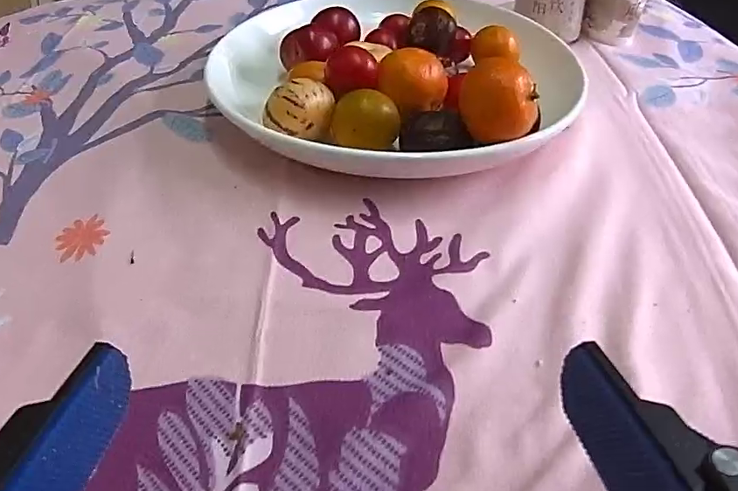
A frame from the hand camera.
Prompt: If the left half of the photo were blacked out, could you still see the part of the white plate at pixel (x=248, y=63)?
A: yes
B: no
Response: B

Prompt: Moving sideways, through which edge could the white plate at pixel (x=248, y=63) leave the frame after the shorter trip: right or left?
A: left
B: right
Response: A

